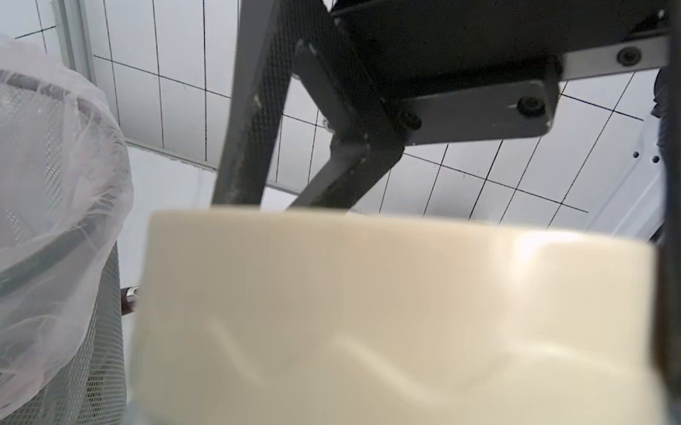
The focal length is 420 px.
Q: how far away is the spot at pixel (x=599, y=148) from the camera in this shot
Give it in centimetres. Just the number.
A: 62.3
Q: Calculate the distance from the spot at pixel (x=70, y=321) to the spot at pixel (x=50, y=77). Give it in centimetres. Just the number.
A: 17.8
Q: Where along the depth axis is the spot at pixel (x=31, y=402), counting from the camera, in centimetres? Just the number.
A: 25.5
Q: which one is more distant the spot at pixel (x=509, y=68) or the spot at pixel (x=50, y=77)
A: spot at pixel (x=50, y=77)
